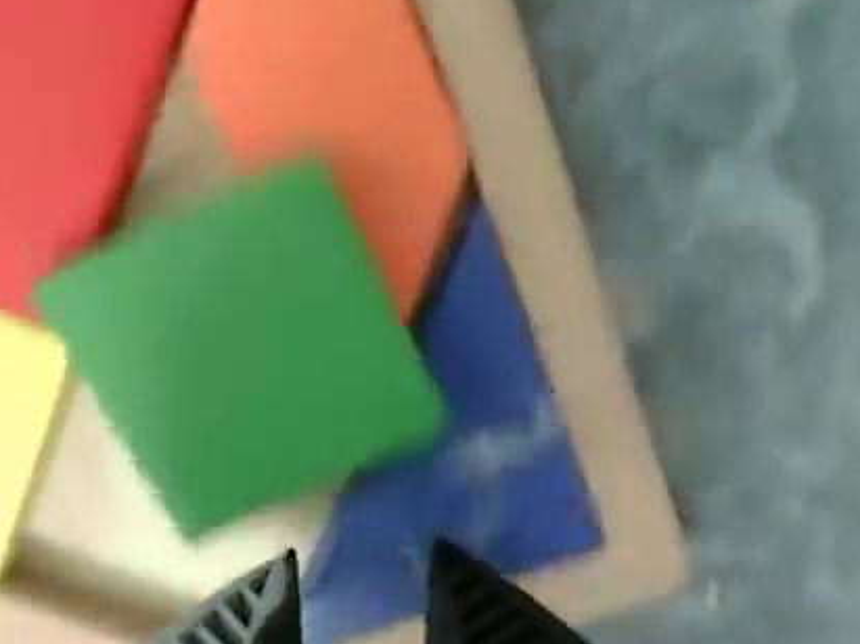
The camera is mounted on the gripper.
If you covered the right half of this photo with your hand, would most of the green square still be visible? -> yes
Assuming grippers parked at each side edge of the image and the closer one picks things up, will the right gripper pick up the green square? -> no
